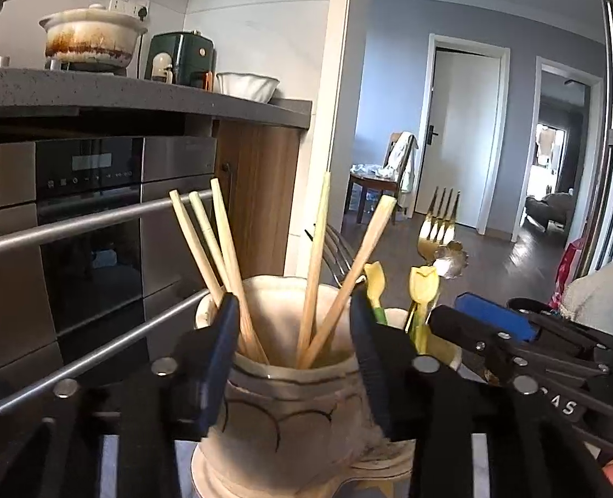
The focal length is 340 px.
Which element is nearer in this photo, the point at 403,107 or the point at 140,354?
the point at 140,354

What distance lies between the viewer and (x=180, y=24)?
3.433 feet

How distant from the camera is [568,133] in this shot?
3.087 metres

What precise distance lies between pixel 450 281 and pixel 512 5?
315.5 cm

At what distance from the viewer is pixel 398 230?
3.033 m

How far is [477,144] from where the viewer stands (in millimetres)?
3237

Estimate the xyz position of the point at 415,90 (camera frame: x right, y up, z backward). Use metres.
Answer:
(1.194, 1.673, -3.195)

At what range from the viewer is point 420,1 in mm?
2848

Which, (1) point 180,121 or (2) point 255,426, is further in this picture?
(1) point 180,121

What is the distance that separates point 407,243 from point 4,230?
2.658 metres

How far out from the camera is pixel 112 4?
73.6cm

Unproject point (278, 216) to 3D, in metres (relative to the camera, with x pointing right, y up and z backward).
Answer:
(-0.087, 0.101, -1.037)

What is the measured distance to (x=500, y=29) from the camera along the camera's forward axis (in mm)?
2628

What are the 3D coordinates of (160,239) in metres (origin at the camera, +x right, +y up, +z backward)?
(-0.262, 0.014, -0.567)

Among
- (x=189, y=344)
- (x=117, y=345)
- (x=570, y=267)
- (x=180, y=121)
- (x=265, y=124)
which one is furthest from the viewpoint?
(x=570, y=267)

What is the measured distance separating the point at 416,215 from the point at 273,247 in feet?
9.767

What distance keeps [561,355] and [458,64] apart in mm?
3932

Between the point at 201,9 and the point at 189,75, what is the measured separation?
1.230ft

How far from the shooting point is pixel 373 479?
0.702 feet

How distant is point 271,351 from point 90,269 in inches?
15.60

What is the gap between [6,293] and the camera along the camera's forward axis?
29.5 centimetres

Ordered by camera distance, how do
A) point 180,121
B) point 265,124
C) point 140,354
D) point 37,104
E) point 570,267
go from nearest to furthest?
1. point 37,104
2. point 140,354
3. point 180,121
4. point 265,124
5. point 570,267
